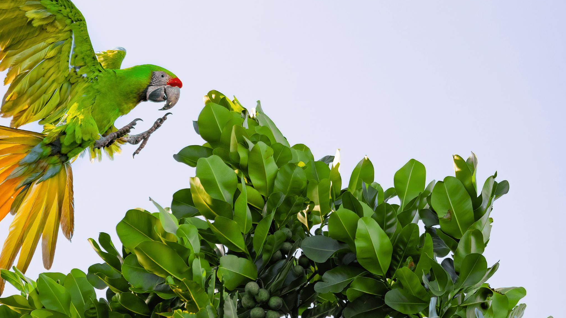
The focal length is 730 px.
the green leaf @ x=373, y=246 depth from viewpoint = 138 cm
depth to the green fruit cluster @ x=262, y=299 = 141 cm
